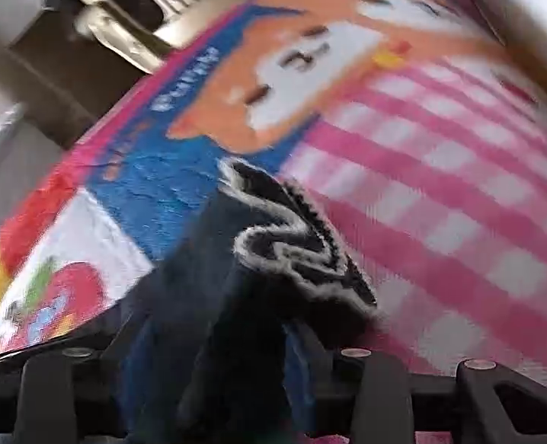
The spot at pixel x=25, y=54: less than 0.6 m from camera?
nope
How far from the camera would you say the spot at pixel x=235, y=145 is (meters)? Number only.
0.289
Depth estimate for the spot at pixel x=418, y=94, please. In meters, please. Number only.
0.243
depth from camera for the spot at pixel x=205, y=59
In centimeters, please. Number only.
39.2
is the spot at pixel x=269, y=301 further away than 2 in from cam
yep
